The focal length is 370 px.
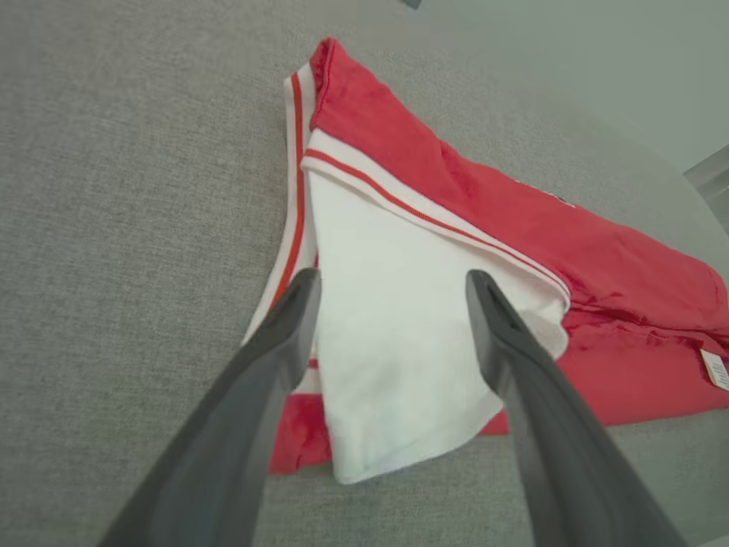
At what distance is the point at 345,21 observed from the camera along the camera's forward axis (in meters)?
0.276

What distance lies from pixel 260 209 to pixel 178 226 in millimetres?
36

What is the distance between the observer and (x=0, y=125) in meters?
0.140

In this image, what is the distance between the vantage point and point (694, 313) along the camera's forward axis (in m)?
0.285

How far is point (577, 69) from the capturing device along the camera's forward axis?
2.426 ft

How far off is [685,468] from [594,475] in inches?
11.36

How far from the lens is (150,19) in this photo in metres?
0.192

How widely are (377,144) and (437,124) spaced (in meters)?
0.099

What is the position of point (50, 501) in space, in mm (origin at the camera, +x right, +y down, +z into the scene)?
(-95, 69, 113)

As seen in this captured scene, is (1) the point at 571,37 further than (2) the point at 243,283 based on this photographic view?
Yes

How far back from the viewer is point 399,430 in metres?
0.151

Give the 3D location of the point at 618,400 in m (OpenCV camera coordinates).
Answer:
(0.156, 0.078, 0.220)

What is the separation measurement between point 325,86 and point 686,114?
110.7 cm

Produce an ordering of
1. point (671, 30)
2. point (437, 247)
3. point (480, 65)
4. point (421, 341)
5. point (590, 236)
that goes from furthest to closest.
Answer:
point (671, 30), point (480, 65), point (590, 236), point (437, 247), point (421, 341)

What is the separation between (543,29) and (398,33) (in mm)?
544

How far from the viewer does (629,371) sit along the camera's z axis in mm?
234

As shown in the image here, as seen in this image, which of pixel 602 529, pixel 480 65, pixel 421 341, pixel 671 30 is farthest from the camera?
pixel 671 30

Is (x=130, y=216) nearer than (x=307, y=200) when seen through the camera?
Yes

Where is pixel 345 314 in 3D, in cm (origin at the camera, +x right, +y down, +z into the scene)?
(-0.8, 1.7, 15.4)

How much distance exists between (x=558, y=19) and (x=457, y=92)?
1.835 feet

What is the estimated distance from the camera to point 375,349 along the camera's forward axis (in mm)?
155

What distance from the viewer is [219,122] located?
181mm

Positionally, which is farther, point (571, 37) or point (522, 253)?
point (571, 37)
